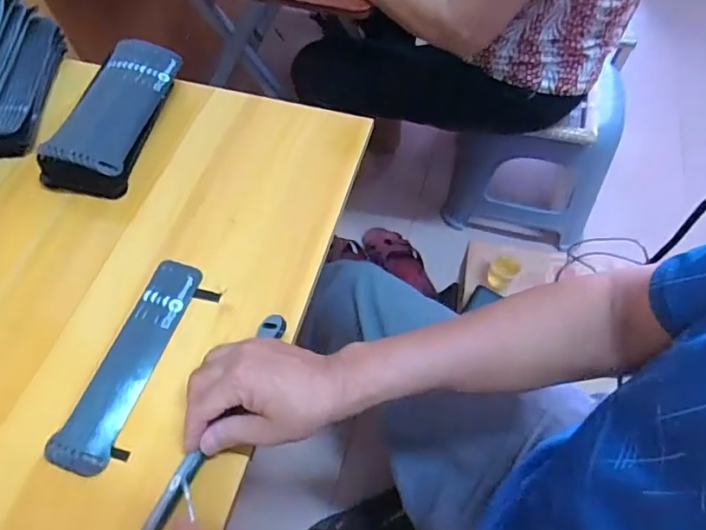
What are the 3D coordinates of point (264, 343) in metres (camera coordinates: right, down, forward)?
(-0.072, 0.063, 0.429)

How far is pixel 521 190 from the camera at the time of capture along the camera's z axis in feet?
3.402

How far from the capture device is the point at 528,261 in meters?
0.845

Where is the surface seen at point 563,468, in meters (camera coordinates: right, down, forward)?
(0.152, 0.145, 0.380)

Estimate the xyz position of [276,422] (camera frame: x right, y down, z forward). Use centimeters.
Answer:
(-5.8, 11.8, 39.9)

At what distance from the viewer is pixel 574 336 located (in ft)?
1.279

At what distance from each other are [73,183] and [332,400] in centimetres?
39.0

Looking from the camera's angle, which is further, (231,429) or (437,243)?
(437,243)

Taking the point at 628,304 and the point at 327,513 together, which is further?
the point at 327,513

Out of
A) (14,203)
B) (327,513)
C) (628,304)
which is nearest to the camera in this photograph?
(628,304)

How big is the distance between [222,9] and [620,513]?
94.0 cm

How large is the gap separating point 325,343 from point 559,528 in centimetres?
35.6

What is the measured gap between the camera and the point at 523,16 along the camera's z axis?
0.684 meters

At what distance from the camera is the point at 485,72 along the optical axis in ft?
2.571

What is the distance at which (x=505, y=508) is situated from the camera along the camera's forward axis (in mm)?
452

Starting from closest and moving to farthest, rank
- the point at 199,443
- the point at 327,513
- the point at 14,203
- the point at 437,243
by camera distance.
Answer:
the point at 199,443, the point at 14,203, the point at 327,513, the point at 437,243

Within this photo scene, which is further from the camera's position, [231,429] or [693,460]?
[231,429]

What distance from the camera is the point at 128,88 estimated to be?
0.607m

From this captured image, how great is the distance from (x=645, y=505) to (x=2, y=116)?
68.7 centimetres

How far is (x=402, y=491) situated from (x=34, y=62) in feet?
2.230

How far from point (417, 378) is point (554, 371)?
105 millimetres

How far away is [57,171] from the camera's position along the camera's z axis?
0.556 m

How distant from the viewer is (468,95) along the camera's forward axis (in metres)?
0.829
